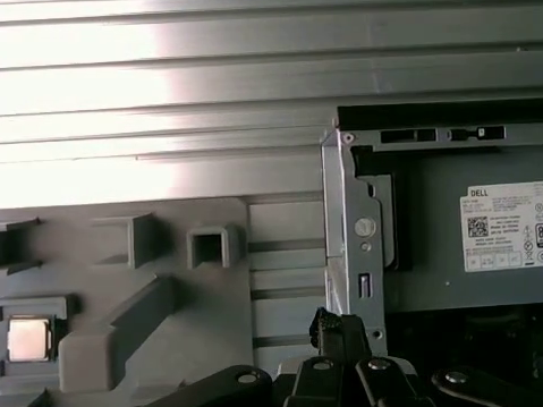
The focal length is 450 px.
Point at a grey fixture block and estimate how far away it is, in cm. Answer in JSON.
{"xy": [100, 253], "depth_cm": 36.8}
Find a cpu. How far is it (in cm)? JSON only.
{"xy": [27, 338], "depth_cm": 35.0}
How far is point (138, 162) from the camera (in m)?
0.378
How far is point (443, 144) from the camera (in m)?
0.215
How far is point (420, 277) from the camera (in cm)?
22.2
